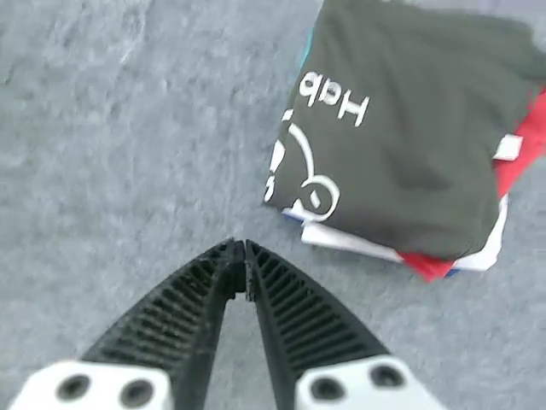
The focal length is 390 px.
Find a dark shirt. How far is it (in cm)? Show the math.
Pixel: (426, 112)
Edges: (291, 95), (527, 166)
Size in pixels = √((527 - 291)² + (166 - 95)²) = 246 px
Real size ≈ 16.6 cm
Distance from the camera = focal length · real size / size in pixels = 390 · 16.6 / 246 = 26.3 cm
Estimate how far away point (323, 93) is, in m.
0.26
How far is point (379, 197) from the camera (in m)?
0.25
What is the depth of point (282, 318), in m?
0.10
